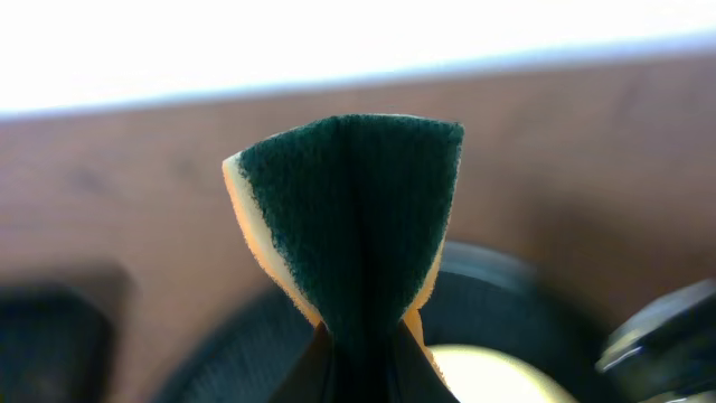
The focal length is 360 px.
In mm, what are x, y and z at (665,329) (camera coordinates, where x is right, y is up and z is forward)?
(124, -52, 147)

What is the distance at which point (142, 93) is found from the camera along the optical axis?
377 millimetres

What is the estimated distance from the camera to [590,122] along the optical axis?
37.5cm

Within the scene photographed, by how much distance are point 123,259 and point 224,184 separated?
0.099 meters

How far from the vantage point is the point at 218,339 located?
9.46 inches

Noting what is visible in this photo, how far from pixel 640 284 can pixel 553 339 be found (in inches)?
3.79

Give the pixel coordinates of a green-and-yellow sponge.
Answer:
[357, 213]

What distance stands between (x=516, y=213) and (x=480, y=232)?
40 millimetres

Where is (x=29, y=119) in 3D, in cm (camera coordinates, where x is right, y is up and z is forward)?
(-33.4, 8.3, 36.2)

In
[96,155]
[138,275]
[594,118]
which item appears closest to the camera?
[138,275]

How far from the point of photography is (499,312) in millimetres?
266

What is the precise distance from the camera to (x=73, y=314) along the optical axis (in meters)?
0.258

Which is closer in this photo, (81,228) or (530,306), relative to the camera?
(530,306)

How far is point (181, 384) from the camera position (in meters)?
0.227

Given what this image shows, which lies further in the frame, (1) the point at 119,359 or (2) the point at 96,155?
(2) the point at 96,155

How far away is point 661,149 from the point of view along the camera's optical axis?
0.358m

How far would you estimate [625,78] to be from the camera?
41.2 cm

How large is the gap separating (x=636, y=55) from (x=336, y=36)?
14.40 inches
